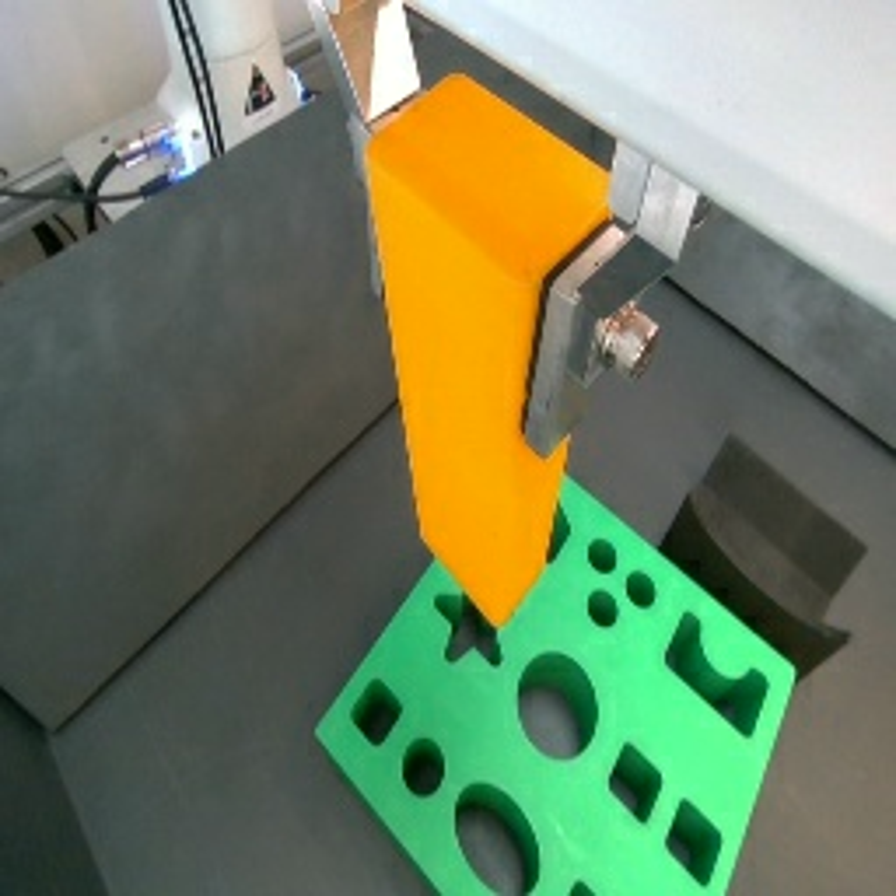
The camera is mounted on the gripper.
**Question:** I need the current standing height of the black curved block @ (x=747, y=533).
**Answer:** 2.4 inches

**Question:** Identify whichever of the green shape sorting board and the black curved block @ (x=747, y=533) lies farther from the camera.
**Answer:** the black curved block

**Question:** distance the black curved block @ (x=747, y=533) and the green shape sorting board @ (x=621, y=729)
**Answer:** 8.1 inches

